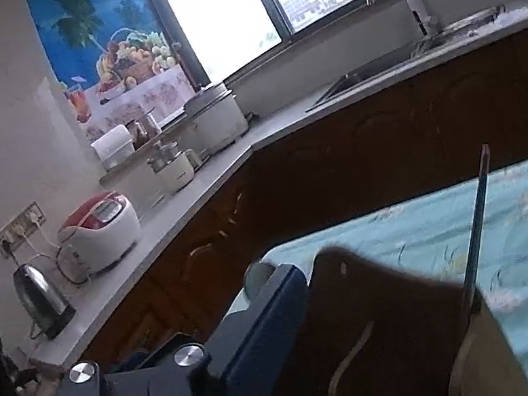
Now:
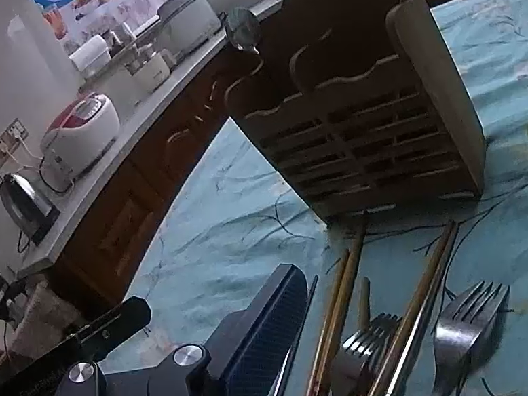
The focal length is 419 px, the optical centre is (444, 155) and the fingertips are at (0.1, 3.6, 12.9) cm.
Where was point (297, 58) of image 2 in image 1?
[339, 378]
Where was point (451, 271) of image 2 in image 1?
out of view
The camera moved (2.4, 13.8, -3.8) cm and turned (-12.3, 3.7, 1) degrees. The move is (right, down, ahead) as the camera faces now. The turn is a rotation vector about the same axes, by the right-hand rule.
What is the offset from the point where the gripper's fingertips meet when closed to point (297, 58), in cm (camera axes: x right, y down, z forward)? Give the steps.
Match in image 1: (339, 378)
Lens distortion: too large to triangulate
Depth: about 24.3 cm
Right of the camera: about -9.1 cm
Down from the camera: about -6.0 cm
From the fingertips = (right, down, depth) - fingertips = (-9.1, -6.0, 24.3) - (0.1, 3.6, 12.9) = (-9.2, -9.6, 11.4) cm
Would closing now pinch that exact spot? no
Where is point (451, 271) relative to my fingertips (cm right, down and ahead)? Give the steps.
Match in image 1: out of view, so can't triangulate
Depth: about 24.9 cm
Right of the camera: about 0.4 cm
Down from the camera: about 7.1 cm
From the fingertips = (right, down, depth) - fingertips = (0.4, 7.1, 24.9) - (0.1, 3.6, 12.9) = (0.3, 3.5, 12.0) cm
Would closing now pinch that exact spot? no
